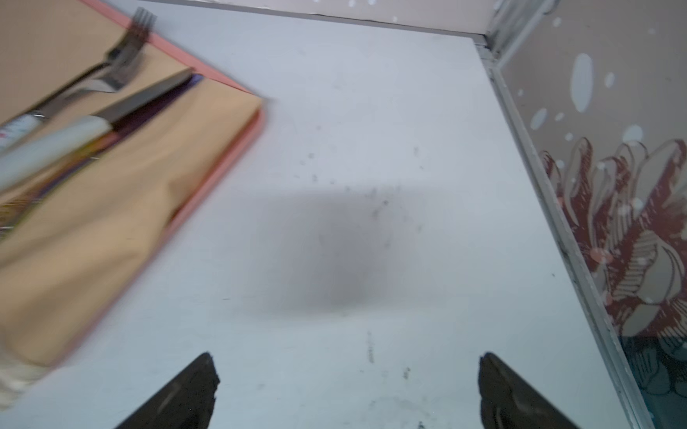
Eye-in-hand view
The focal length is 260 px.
Question: Which sits in front relative to the camera, the point at <404, 47> or the tan cloth at <89, 236>?
Answer: tan cloth at <89, 236>

Question: Now determine: the point at <150, 1> or the point at <291, 366>, which is farther from the camera?
Answer: point at <150, 1>

Question: farther from camera: the point at <617, 382> or the point at <554, 207>?
Answer: point at <554, 207>

Question: The point at <651, 296> — depth, in cm? Number only.
Answer: 27.3

Question: Tell me the distance between the camera and the point at <401, 291>. Use cm. Number only.
Answer: 22.9

